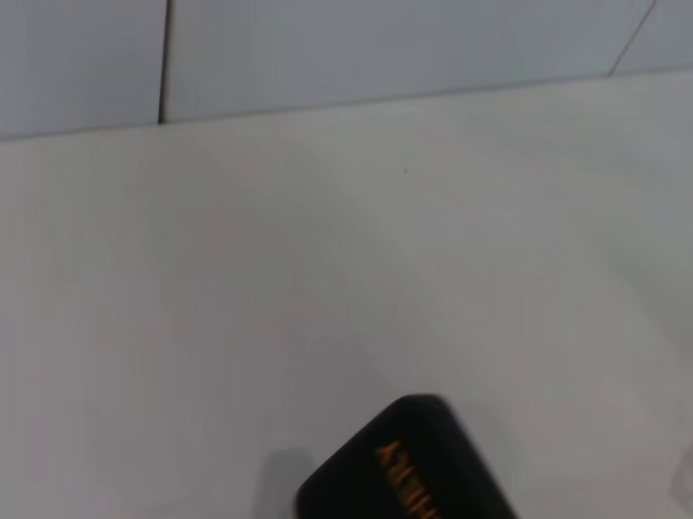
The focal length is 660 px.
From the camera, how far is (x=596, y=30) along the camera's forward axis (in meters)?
0.568

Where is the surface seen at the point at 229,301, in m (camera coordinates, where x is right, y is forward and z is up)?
(-0.067, 0.398, -0.023)

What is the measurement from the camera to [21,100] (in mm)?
420

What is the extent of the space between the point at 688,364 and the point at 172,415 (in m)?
0.326

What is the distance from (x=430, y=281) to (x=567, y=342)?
9.5cm

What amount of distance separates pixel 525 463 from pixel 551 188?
9.09 inches

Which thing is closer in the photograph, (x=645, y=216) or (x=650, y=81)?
(x=645, y=216)

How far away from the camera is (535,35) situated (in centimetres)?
53.9

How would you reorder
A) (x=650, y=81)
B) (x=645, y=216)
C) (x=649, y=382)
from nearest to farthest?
(x=649, y=382), (x=645, y=216), (x=650, y=81)

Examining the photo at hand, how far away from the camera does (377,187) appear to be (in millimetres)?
477

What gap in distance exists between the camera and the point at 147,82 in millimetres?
443

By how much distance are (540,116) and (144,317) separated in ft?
1.243

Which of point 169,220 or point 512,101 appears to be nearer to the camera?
point 169,220

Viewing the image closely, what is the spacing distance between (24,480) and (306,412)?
5.57 inches

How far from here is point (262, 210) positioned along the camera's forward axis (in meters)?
0.445

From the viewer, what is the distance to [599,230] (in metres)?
0.493

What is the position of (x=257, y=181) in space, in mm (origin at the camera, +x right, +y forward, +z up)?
(-57, 461, 57)

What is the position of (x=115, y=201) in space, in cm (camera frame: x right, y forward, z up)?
(-14.5, 42.9, 3.9)

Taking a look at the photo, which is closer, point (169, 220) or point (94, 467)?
point (94, 467)

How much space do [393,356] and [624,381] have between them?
14.7cm

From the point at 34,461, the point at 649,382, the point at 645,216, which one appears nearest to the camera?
the point at 34,461

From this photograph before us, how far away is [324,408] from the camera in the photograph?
0.367 m

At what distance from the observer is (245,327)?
0.389m
